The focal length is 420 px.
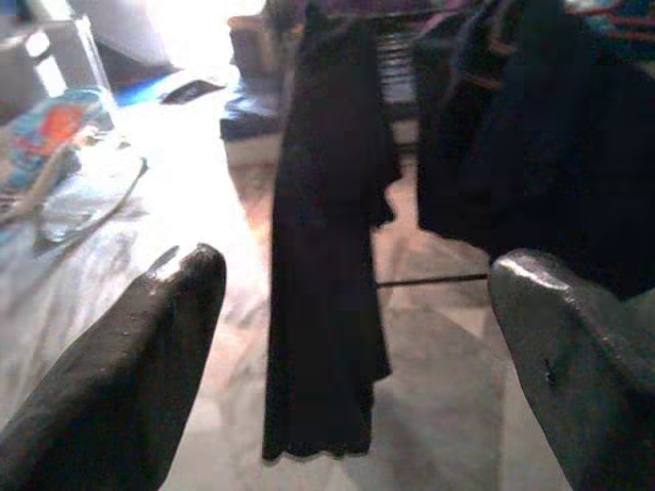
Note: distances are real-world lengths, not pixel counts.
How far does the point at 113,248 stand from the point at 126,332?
148.8 cm

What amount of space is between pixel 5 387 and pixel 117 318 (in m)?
1.207

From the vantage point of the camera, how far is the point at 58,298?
119.5cm

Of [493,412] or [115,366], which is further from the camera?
[493,412]

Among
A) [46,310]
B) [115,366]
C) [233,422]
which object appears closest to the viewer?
[115,366]

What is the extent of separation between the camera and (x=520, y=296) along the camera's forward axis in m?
0.086

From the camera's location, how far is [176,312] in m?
0.073

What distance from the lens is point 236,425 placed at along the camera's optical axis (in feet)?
2.903

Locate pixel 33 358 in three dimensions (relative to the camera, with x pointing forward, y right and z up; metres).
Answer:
(1.029, -0.745, -0.292)

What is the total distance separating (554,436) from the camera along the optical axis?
74 millimetres

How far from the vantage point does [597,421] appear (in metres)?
0.063

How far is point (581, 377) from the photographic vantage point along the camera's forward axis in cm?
6.6

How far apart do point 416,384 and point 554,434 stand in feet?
3.083

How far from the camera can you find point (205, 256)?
93 mm

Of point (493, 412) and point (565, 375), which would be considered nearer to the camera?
point (565, 375)

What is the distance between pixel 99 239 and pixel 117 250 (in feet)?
0.343

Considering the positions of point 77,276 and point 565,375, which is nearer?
point 565,375

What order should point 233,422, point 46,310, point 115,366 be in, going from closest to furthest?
1. point 115,366
2. point 233,422
3. point 46,310

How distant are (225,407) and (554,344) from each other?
37.45 inches

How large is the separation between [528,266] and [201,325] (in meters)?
0.068

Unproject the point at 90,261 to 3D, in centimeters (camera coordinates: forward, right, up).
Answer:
(132.7, -77.5, -6.3)

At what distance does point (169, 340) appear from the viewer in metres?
0.070

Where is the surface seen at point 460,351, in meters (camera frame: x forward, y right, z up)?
(1.022, 0.315, -0.270)
